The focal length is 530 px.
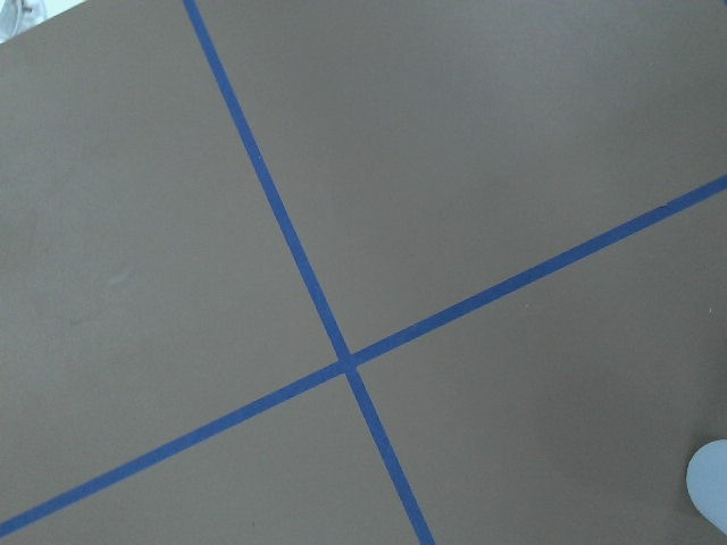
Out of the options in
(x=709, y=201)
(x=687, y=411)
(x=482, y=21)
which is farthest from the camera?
(x=482, y=21)

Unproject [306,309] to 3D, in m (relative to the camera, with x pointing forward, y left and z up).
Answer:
(0.416, 0.045, -0.027)

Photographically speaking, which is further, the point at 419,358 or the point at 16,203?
the point at 16,203

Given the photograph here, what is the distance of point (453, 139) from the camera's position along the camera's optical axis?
1.406 feet

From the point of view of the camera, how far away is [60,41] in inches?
18.90

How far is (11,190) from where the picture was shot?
45.9 centimetres

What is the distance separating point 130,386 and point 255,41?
31.0 cm

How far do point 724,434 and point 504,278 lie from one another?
186mm

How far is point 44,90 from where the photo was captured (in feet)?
1.551

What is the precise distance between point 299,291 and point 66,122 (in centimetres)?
26.3

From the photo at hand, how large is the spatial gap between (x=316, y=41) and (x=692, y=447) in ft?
1.418

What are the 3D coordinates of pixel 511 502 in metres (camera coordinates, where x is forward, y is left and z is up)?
(0.377, -0.106, -0.163)

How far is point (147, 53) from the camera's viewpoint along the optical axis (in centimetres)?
46.9

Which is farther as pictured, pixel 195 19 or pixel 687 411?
pixel 195 19

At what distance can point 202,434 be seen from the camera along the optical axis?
1.332 feet

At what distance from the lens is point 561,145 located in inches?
16.51

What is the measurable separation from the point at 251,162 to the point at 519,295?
24.3 centimetres

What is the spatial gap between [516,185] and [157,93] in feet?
1.040

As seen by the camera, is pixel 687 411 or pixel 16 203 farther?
pixel 16 203

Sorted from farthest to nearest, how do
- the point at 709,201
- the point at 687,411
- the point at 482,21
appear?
the point at 482,21, the point at 709,201, the point at 687,411

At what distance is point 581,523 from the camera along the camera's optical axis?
370 mm

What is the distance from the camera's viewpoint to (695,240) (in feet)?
1.301

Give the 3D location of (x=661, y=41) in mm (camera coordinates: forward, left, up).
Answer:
(426, -242, 190)
